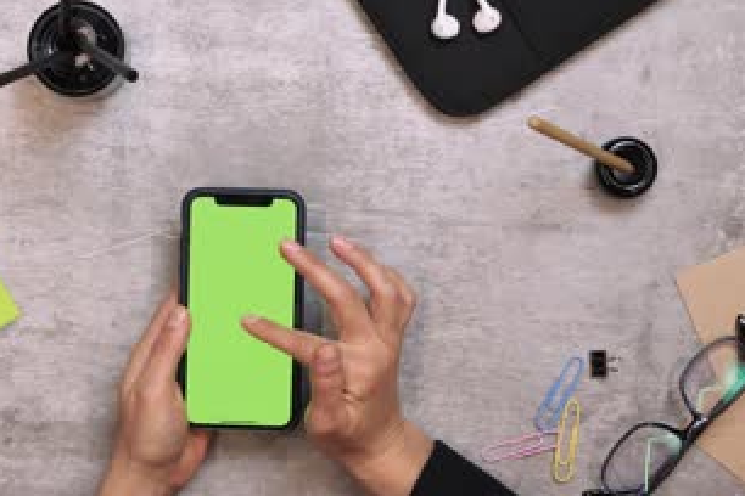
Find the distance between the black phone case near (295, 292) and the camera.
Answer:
~100.6 centimeters
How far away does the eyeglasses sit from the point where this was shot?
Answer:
~102.6 centimeters
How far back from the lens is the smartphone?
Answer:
~100.8 centimeters
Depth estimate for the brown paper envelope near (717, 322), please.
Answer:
~102.3 centimeters
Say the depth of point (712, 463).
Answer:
~102.5 centimeters
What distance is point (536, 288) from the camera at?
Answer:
~102.9 centimeters
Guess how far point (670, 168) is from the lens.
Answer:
~102.4 centimeters
